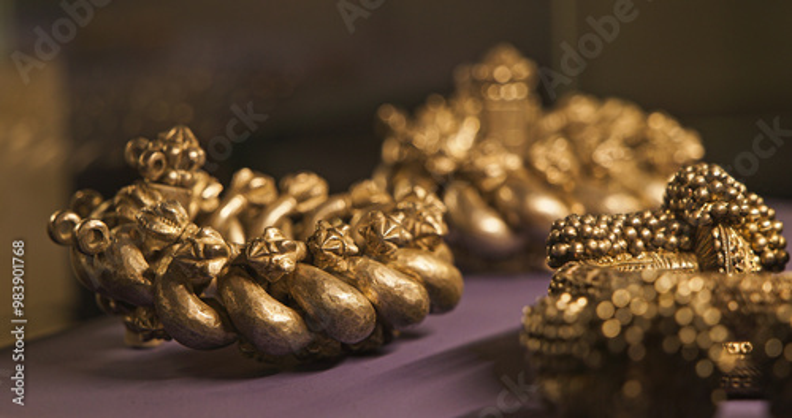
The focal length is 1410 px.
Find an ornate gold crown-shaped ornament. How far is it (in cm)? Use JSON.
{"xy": [258, 257], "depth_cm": 29.5}
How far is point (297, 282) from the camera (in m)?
0.300
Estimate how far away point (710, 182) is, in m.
0.299
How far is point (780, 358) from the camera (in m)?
0.257
